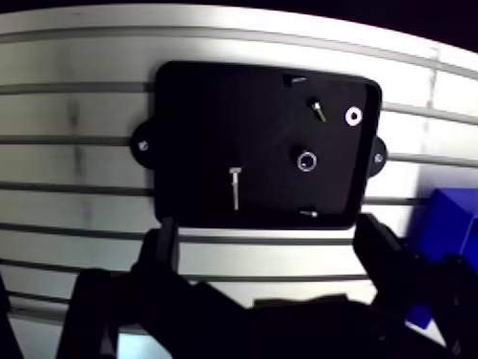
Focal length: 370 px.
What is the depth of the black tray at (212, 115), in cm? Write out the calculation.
Actual span ≈ 15.1 cm
Edges: (254, 229), (260, 66)
Span in the image = √((260 - 254)² + (229 - 66)²) = 163 px
Depth = focal length · actual span / span in the image = 370 · 15.1 / 163 = 34.3 cm
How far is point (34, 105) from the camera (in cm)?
31.1
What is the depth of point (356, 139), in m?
0.32
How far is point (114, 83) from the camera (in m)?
0.31
